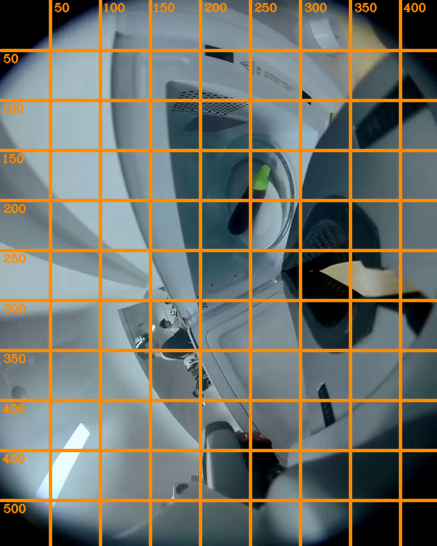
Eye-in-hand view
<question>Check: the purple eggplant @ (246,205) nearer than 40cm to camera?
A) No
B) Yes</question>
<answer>B)</answer>
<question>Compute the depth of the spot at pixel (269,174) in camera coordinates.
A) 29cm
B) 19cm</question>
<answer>B)</answer>
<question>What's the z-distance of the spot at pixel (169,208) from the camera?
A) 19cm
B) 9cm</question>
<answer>B)</answer>
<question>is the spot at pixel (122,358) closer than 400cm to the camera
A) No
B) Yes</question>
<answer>B)</answer>
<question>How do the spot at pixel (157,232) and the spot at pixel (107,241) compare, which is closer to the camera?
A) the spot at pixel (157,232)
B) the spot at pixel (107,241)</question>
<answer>A)</answer>
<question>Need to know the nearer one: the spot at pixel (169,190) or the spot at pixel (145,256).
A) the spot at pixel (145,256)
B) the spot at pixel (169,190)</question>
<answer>B)</answer>
